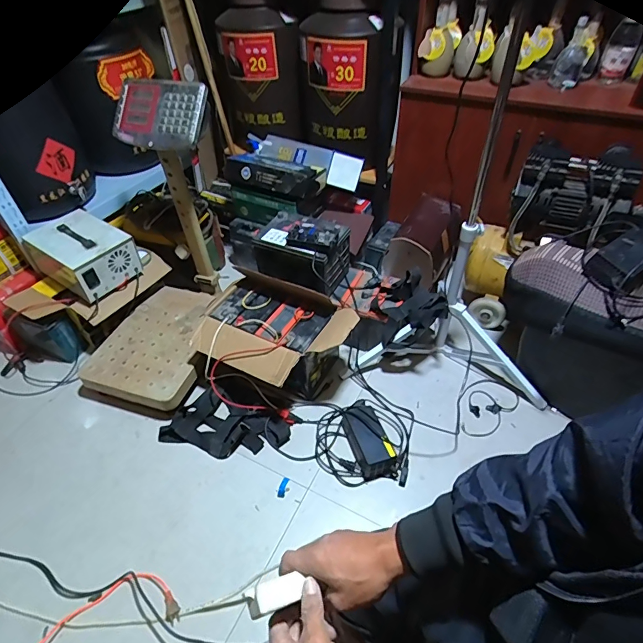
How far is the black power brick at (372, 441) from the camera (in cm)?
107.0
